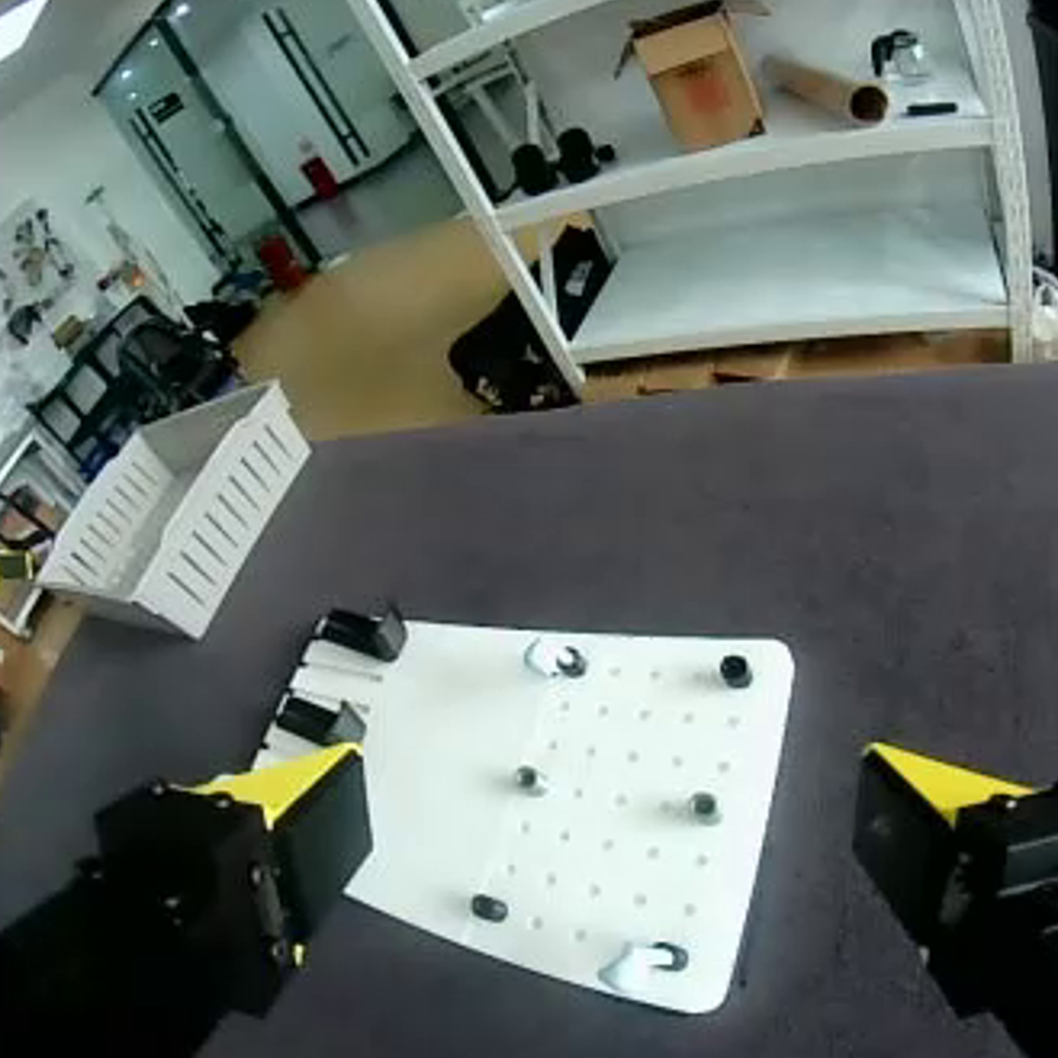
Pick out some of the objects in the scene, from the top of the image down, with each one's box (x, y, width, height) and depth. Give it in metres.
- brown cardboard tube: [762, 55, 126, 70]; 1.060 m
- white metal shelf: [495, 87, 499, 145]; 1.122 m
- white metal shelf: [572, 209, 438, 154]; 1.414 m
- white plastic basket: [39, 383, 270, 257]; 0.438 m
- black plastic clip: [315, 605, 93, 57]; 0.346 m
- white pegboard: [293, 624, 501, 389]; 0.266 m
- black plastic clip: [273, 695, 94, 54]; 0.331 m
- white plastic hook: [598, 942, 90, 58]; 0.215 m

